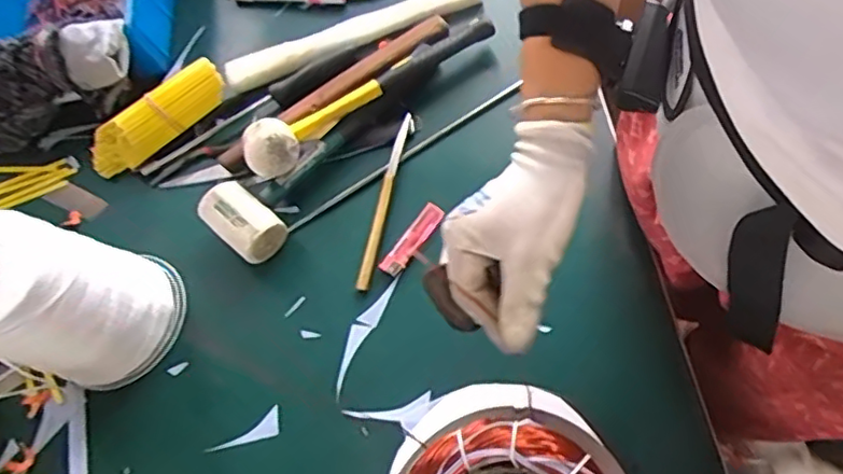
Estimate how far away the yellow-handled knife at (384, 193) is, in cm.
62.1
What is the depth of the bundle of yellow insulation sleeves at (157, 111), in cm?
66.8
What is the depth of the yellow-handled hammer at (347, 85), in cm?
65.3
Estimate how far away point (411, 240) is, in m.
0.598
